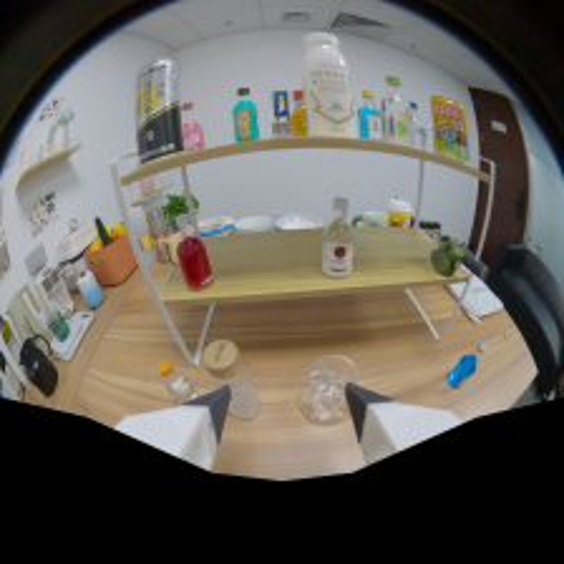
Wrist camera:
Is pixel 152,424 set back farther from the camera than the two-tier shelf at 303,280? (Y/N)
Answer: N
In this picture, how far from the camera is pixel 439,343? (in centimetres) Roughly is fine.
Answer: 35 centimetres
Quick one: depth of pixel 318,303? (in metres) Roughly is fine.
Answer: 0.48 metres
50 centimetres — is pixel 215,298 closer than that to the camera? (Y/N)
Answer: Y
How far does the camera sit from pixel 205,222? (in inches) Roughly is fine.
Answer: 27 inches
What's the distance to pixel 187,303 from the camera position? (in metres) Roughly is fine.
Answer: 0.27 metres
